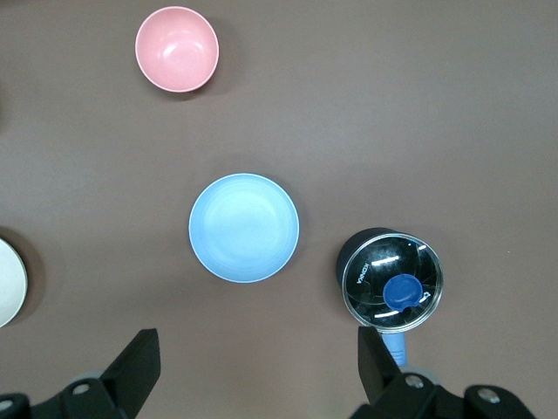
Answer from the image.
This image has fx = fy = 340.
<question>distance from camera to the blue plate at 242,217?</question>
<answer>629 mm.</answer>
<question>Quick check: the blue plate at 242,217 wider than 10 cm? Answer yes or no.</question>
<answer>Yes.</answer>
